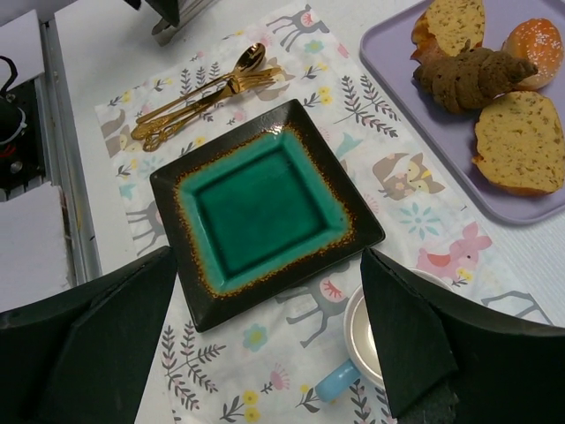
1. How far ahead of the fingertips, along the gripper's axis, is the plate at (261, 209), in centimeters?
17.0cm
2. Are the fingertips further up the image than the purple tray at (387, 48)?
no
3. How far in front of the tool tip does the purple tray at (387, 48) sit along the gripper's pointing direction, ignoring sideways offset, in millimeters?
366mm
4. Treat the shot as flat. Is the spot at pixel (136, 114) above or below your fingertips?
above
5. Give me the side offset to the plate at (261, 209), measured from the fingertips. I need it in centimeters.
1.8cm left
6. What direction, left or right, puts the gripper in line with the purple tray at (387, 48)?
right
